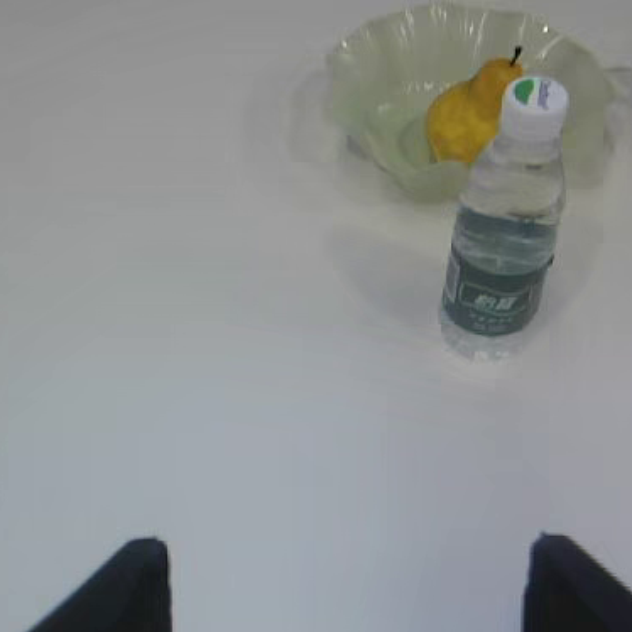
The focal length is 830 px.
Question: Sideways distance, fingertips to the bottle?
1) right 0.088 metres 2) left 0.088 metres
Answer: 1)

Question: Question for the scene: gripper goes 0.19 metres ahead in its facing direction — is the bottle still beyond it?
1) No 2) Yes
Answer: 2)

